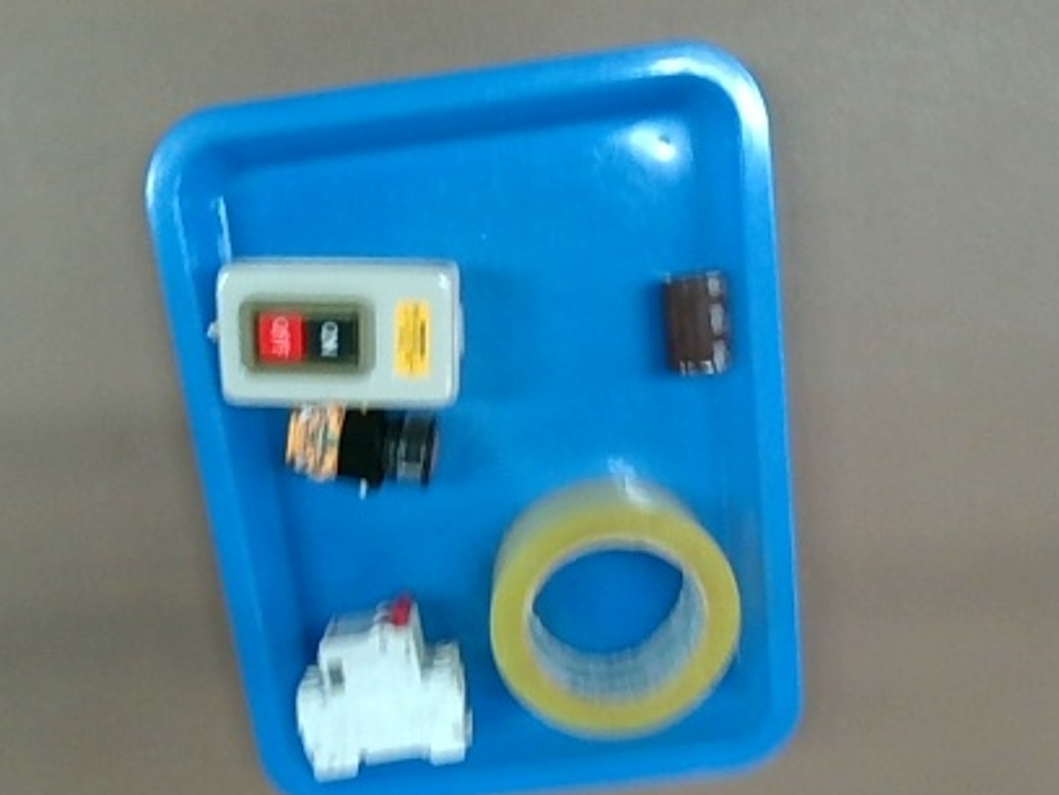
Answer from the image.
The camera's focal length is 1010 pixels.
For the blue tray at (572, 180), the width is 26 centimetres.
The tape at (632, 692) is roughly 11 centimetres across.
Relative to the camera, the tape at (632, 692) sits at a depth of 47 centimetres.
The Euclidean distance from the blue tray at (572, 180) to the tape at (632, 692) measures 24 centimetres.
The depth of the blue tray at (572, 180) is 45 centimetres.
